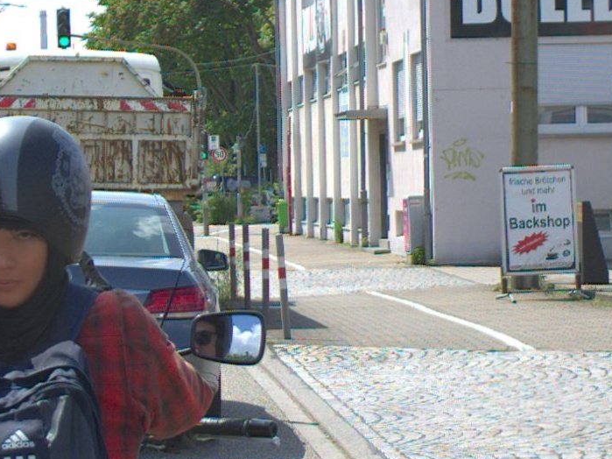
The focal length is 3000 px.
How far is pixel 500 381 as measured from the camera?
22.1 m

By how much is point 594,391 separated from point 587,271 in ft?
44.7

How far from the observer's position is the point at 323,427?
18.9 meters

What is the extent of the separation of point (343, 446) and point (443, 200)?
1289 inches

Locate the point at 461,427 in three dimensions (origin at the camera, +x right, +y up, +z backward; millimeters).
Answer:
(948, -1204, -18400)

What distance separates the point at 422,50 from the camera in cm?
5535

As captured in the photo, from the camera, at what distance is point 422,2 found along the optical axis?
182 ft

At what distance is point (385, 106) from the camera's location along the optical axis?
63.6 meters

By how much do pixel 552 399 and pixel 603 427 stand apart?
2466 millimetres

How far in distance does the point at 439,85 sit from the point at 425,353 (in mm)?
27831

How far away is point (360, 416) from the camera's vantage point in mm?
19270

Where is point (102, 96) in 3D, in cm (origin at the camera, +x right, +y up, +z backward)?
(-241, 156, -3549)

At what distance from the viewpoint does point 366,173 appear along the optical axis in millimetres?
68238

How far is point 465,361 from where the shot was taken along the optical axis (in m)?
24.4

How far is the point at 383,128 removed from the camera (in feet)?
210

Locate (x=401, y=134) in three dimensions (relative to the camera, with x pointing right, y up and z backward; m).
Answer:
(1.88, 1.87, -59.67)
